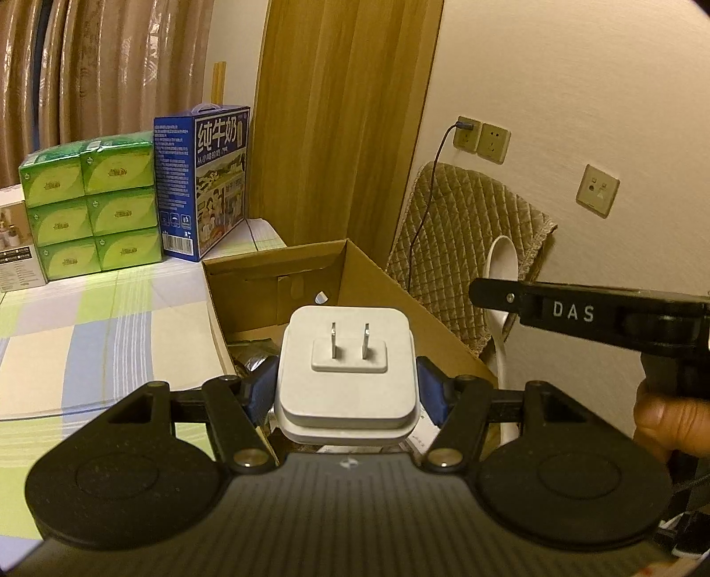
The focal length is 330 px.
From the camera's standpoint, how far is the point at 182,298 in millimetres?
514

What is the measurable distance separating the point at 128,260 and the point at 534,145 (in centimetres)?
90.6

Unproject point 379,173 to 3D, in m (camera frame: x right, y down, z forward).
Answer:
(0.090, -0.321, 0.943)

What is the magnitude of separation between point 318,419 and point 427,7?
1.031m

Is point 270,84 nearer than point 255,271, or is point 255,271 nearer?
point 255,271

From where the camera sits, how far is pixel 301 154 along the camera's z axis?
77.3 centimetres

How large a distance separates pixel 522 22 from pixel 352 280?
0.759m

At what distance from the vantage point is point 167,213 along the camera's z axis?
1.818 ft

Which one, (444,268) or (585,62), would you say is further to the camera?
(444,268)

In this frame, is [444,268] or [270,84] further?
[444,268]

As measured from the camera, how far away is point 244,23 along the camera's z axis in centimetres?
64.8

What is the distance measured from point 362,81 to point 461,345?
0.720 metres

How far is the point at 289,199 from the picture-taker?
0.824 metres

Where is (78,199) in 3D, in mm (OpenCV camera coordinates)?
(-472, -144, 424)

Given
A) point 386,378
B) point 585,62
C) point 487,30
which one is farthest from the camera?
point 487,30

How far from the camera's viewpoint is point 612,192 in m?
0.506

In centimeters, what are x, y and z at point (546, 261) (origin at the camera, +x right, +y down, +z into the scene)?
(46.5, -5.0, 68.2)

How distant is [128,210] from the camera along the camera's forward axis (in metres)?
0.490

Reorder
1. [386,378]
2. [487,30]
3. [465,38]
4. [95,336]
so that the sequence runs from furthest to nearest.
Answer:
1. [465,38]
2. [487,30]
3. [95,336]
4. [386,378]

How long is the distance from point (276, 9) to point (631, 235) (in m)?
0.891

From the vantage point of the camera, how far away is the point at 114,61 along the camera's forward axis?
88.7cm

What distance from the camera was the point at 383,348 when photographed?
5.19 inches

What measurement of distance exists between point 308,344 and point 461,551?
107 mm
